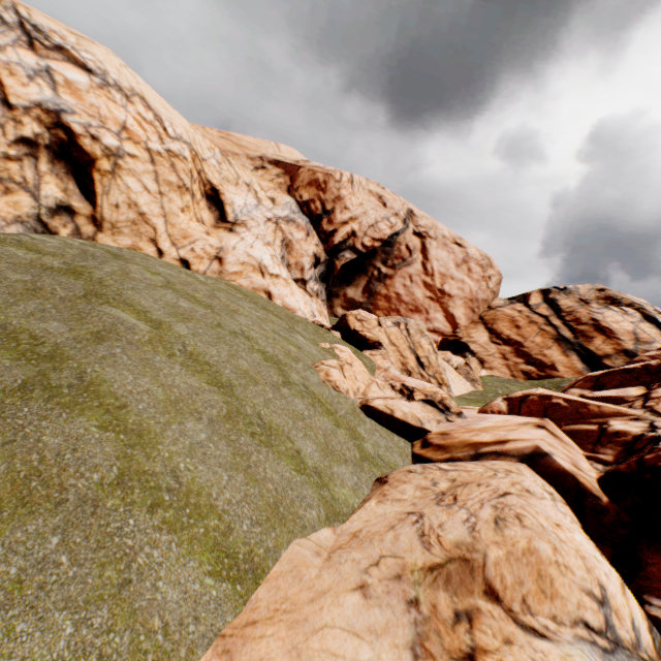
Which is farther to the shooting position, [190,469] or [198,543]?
[190,469]

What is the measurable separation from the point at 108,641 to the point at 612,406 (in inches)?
707

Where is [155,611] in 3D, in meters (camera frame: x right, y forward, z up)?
(-2.48, 4.68, -3.98)

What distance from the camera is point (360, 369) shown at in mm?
17297

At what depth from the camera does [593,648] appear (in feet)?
15.4

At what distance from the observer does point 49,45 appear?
615 inches

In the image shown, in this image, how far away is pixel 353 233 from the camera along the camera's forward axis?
1253 inches

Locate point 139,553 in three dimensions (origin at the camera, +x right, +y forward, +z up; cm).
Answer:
(-293, 508, -342)

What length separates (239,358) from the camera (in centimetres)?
1130

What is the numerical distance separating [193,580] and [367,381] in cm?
1107

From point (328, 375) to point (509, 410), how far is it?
943 cm

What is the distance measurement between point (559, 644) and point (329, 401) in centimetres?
843

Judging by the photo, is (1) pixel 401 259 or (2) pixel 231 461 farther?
(1) pixel 401 259

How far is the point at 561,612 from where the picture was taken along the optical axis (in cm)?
507

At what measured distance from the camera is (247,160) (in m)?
34.0

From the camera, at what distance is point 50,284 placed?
422 inches

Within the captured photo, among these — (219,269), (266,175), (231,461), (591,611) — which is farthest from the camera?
(266,175)

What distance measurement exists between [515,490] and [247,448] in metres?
6.44

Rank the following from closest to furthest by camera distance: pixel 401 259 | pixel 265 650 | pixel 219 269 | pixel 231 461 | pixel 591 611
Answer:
1. pixel 265 650
2. pixel 591 611
3. pixel 231 461
4. pixel 219 269
5. pixel 401 259

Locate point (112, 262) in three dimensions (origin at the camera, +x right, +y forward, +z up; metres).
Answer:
(-9.03, 13.66, 2.80)

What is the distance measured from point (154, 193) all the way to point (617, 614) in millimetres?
23932

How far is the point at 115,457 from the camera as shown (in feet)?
20.1
